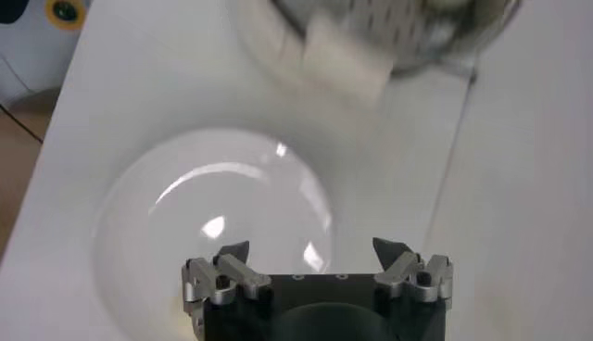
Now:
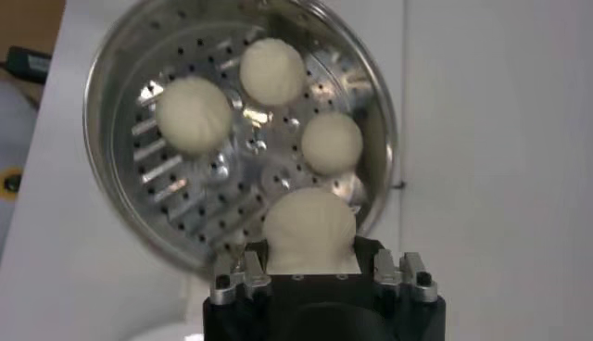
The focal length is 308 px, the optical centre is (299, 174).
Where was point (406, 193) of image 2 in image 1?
[475, 87]
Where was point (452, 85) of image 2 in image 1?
out of view
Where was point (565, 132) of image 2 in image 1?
out of view
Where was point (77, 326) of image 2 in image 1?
[149, 107]
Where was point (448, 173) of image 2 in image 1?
[534, 65]
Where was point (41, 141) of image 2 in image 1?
out of view
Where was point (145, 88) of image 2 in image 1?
out of view
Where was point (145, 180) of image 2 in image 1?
out of view
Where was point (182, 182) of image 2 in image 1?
out of view
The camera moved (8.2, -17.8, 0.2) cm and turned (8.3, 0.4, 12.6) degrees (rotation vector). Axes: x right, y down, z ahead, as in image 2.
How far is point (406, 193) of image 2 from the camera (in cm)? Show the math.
In image 1: (475, 87)
Lens distortion: small
With the camera's turn undone = (475, 87) rotated by (-8.3, -0.4, -12.6) degrees = (448, 99)
Shift in y = 99 − 193 = -94 px
Pixels from centre = 99 − 174 = -75 px
Depth = (focal length × move down − pixels from centre × move ahead) / shift = (308 × (-17.8) − (-75) × 0.2) / (-94) = (-5482.4 − (-15)) / (-94) = -5467.4 / (-94) = 58.2 cm
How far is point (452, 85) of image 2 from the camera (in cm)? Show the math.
In image 1: out of view, so can't triangulate
Depth by eye ≈ 53.2 cm
